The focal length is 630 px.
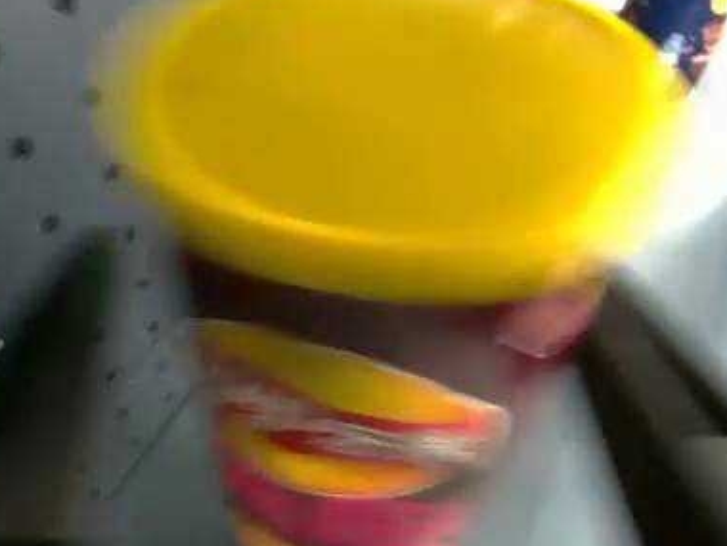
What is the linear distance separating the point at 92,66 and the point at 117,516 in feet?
0.56

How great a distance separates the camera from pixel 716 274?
13.49 inches

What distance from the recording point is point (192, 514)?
0.24 m

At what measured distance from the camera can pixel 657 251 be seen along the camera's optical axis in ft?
1.16

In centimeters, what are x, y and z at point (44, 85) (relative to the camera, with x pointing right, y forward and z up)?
(-7.9, 14.5, 4.6)

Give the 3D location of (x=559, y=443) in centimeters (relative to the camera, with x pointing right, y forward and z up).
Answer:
(7.9, 26.6, -7.0)

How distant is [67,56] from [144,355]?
0.12m

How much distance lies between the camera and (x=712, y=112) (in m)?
0.46

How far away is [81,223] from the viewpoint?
172 mm

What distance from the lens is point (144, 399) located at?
24.0 cm

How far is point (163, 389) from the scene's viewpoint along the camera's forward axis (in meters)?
0.25

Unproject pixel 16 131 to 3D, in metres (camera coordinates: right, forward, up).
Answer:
(-0.084, 0.140, 0.034)

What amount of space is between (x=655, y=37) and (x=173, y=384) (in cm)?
37.9

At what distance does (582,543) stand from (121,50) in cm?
22.9

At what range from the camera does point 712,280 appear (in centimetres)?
33.9

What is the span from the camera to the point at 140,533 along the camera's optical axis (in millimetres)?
229

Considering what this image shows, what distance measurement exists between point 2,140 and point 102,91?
0.113ft
